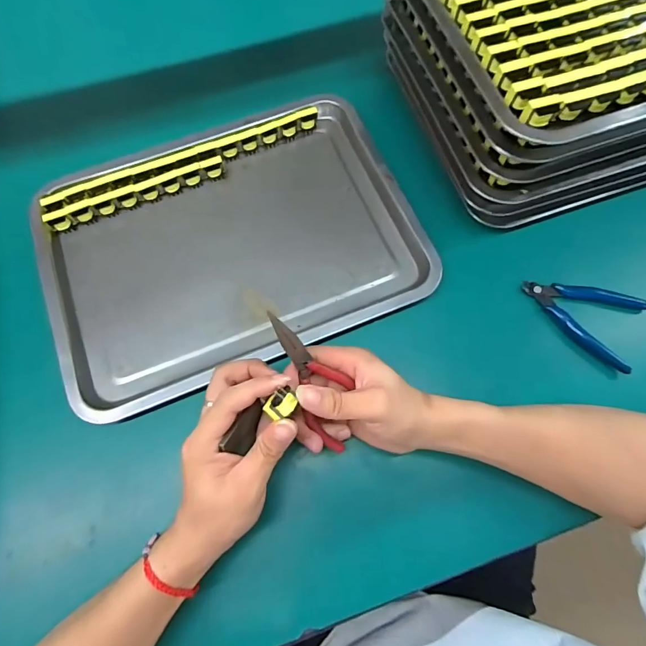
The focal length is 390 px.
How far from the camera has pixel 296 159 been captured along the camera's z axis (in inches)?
18.33

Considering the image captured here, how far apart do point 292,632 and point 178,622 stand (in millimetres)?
88

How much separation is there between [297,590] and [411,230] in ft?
1.138

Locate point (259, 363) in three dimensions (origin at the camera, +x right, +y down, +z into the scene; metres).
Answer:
(-0.051, 0.032, 0.317)

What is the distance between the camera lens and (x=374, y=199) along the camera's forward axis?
17.19 inches

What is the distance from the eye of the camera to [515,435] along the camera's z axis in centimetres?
31.5

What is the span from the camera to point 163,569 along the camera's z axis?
0.276 m

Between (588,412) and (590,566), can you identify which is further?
(590,566)

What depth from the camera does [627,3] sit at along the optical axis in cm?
33.4

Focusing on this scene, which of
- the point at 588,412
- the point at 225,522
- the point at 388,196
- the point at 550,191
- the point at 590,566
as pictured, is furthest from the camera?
the point at 590,566

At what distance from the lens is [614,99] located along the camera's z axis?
30.6 centimetres

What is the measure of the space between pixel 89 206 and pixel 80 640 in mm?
379

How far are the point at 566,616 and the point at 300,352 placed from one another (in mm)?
555

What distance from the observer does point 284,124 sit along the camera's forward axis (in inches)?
17.70

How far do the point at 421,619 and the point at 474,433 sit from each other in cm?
22.3

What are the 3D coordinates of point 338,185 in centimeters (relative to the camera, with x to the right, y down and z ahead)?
(1.7, -15.8, 45.0)

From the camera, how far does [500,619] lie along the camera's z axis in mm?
338

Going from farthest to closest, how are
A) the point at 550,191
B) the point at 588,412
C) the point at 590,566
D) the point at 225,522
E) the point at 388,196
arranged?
1. the point at 590,566
2. the point at 388,196
3. the point at 550,191
4. the point at 588,412
5. the point at 225,522

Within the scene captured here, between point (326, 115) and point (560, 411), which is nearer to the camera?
point (560, 411)

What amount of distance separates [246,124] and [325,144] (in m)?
0.095

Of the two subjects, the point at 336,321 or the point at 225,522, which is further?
the point at 336,321

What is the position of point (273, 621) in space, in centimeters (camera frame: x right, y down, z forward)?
(-3.9, 23.2, 30.9)

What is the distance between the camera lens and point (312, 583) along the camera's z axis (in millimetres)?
324
